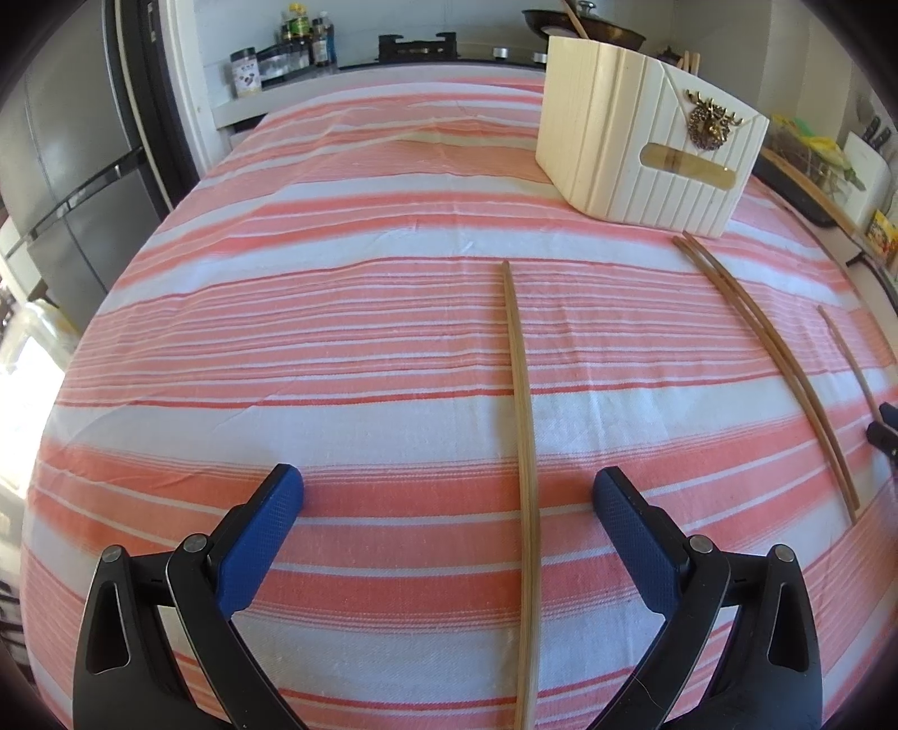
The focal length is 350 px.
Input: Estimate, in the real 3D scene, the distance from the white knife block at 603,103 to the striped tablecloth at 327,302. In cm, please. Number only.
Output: 19.8
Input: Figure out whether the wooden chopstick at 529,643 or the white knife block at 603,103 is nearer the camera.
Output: wooden chopstick
